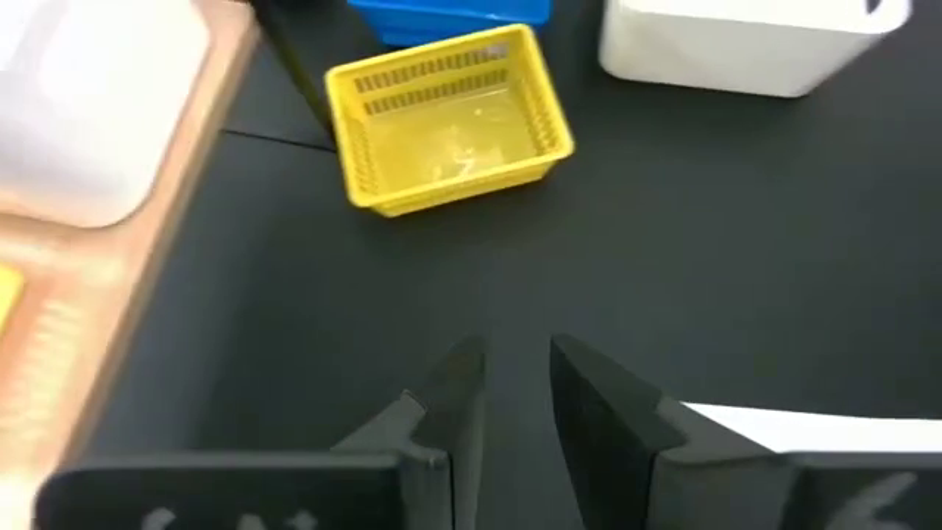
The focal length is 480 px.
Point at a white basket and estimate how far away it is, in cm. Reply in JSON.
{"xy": [757, 46], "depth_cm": 33.7}
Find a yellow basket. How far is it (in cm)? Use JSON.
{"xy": [449, 122], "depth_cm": 39.7}
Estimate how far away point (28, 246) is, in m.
0.22
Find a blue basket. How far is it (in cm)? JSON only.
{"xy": [409, 22], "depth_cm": 37.9}
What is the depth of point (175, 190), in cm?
23.0
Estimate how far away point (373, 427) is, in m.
0.06
